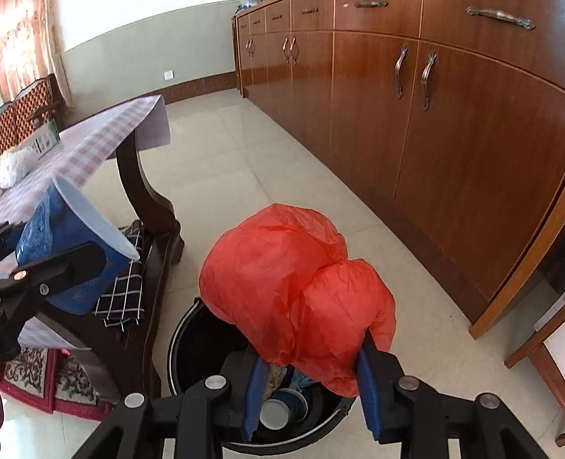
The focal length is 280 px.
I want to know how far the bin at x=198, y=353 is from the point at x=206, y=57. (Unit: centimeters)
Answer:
274.7
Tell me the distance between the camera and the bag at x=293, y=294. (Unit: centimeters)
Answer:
9.3
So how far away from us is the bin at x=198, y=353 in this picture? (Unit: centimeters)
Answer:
36.5
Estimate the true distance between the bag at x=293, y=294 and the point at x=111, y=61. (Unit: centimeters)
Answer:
298.9
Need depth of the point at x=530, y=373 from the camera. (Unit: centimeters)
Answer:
39.3
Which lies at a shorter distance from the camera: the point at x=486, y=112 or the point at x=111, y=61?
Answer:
point at x=486, y=112
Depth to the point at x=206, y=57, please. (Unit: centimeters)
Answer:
226.8
